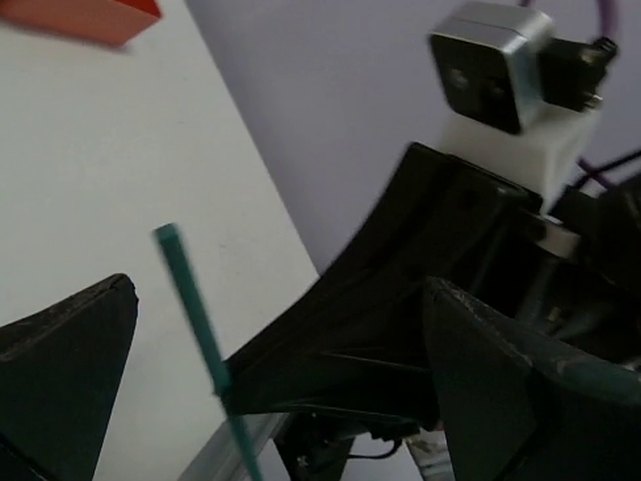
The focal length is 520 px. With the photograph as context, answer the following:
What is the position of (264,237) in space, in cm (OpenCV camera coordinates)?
(-7.7, -0.5, 70.4)

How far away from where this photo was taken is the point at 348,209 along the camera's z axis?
2.787 ft

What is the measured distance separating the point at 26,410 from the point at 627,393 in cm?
9.3

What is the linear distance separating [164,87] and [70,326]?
1.872ft

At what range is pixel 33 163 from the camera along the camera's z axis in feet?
1.264

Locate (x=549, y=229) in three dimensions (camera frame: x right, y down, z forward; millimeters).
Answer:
(80, -4, 185)

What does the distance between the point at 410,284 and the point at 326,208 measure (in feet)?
2.218

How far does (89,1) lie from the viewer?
445 millimetres

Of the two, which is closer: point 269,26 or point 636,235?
point 636,235

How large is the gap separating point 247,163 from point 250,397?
1.967 feet

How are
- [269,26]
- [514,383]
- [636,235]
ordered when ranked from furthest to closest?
[269,26]
[636,235]
[514,383]

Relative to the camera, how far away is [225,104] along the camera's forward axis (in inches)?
29.92

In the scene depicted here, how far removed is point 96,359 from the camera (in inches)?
4.64

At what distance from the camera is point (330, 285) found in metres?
0.196

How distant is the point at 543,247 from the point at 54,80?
1.415ft

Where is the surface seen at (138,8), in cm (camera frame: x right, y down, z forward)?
(-20.3, -25.8, 55.6)

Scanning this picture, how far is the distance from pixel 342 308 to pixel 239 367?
0.042m

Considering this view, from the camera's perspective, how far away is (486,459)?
0.100 metres

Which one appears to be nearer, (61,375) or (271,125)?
(61,375)

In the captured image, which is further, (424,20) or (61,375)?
(424,20)

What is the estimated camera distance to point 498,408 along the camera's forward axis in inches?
3.68

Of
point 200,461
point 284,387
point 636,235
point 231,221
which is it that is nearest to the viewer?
point 284,387

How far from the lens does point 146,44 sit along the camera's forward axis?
61.5cm
